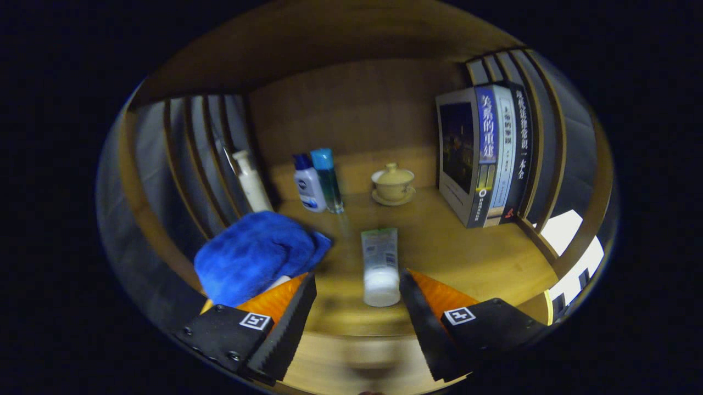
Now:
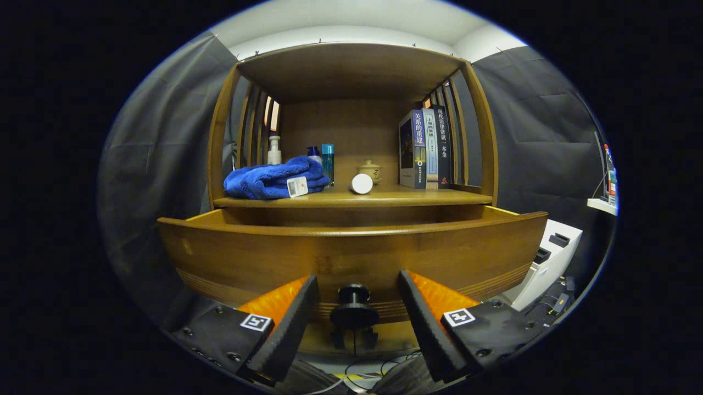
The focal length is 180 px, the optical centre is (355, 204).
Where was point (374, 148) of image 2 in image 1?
[399, 136]
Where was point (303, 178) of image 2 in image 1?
[288, 280]
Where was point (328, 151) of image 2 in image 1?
[324, 165]
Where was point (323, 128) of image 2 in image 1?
[313, 115]
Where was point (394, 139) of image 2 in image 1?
[429, 120]
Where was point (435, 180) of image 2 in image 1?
[498, 214]
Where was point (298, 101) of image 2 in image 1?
[265, 82]
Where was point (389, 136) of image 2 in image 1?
[421, 115]
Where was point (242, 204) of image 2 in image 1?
hidden
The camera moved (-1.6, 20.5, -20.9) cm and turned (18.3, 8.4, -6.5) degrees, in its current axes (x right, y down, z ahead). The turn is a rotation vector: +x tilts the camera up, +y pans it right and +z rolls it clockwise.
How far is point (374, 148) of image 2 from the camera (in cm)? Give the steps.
Match in image 1: (399, 136)
Lens distortion: too large to triangulate
Depth ≈ 65.0 cm
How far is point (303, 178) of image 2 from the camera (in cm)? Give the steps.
Match in image 1: (288, 280)
Lens distortion: too large to triangulate
Depth ≈ 34.0 cm
